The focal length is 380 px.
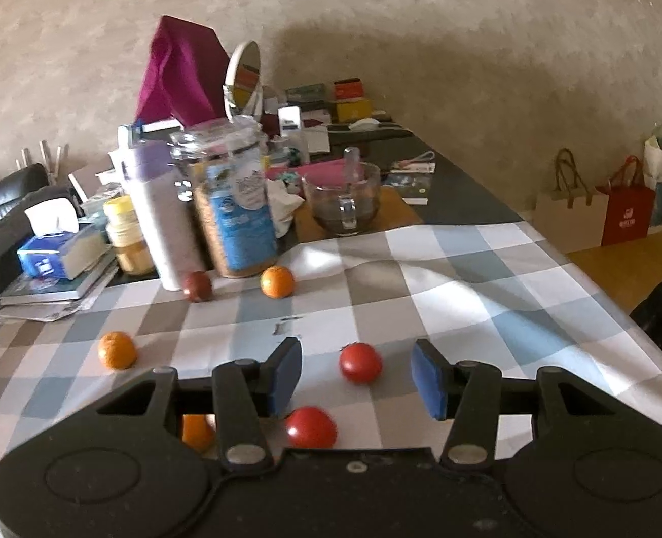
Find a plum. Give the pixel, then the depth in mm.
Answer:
(197, 287), 428 mm

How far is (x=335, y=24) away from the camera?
1256mm

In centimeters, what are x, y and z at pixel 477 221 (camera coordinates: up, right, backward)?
(6.9, 21.3, -52.2)

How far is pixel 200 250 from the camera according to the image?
48.7 cm

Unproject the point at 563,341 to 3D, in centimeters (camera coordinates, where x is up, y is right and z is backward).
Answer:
(-6.8, 21.0, -29.5)

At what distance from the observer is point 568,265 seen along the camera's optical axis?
39.4cm

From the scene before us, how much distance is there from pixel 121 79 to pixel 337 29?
0.943m

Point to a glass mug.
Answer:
(344, 196)

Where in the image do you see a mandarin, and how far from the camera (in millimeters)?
[117, 350], 341 millimeters

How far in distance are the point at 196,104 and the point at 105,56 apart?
0.955 meters

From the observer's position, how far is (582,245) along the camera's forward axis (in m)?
1.640

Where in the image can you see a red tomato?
(361, 363)

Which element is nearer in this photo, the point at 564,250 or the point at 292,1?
the point at 292,1

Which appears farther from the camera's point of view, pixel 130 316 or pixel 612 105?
pixel 612 105

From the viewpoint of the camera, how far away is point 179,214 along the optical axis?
441mm

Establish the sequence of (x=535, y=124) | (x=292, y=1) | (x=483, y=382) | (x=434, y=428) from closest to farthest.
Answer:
(x=483, y=382)
(x=434, y=428)
(x=292, y=1)
(x=535, y=124)

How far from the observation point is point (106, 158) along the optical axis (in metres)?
1.178

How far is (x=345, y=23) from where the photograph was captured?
1.256m

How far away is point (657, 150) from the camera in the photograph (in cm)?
140.5

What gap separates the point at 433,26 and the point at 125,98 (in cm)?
132.9

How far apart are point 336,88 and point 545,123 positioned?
98.4 centimetres
